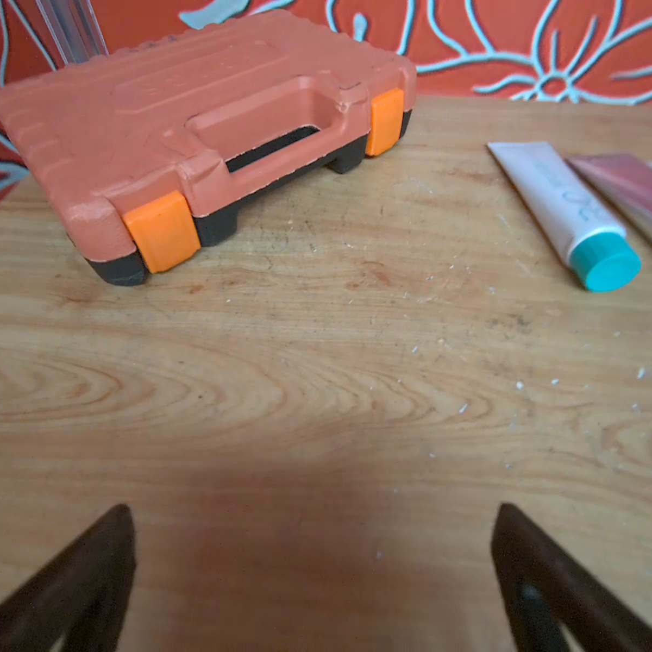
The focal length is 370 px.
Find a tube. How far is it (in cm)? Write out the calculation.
Position in the image: (584, 229)
Opposite edges: (540, 225), (590, 192)
Size in pixels = sqrt((590 - 540)^2 + (225 - 192)^2) = 60 px
Actual size: about 3.8 cm
Depth = focal length * actual size / size in pixels = 370 * 3.8 / 60 = 23.4 cm
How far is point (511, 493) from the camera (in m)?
0.15
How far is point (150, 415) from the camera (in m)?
0.18
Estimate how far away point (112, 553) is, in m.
0.09
